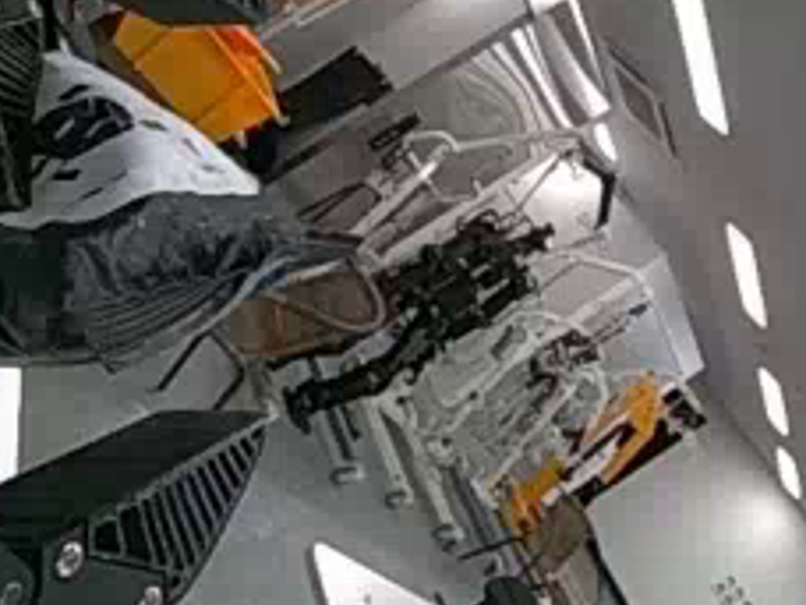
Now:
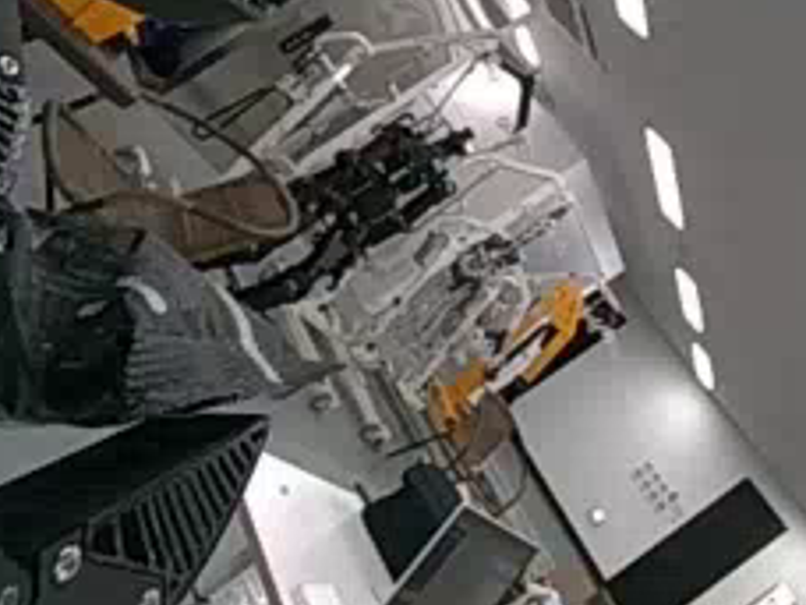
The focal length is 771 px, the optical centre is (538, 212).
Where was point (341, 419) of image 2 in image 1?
[415, 517]
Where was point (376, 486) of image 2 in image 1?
[455, 597]
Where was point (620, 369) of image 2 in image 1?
[701, 474]
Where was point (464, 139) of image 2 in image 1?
[545, 235]
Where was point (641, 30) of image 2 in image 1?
[722, 128]
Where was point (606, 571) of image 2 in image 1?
out of view
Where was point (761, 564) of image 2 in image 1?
out of view
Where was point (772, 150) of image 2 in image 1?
out of view
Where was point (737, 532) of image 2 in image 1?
out of view
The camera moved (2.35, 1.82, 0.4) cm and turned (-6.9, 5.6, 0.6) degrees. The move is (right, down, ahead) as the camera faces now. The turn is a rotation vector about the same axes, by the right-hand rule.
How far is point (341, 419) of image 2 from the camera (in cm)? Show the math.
In image 1: (415, 517)
Lens distortion: small
Without the rotation = (415, 517) rotated by (6.9, -5.6, -0.6) degrees = (345, 420)
Disparity in x = 345 − 341 = 4 px, too small to triangulate
Estimated depth ≈ 405.0 cm
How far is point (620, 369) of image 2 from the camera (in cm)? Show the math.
In image 1: (701, 474)
Lens distortion: small
Without the rotation = (701, 474) rotated by (6.9, -5.6, -0.6) degrees = (622, 370)
Disparity in x = 622 − 620 = 2 px, too small to triangulate
Estimated depth ≈ 810.4 cm
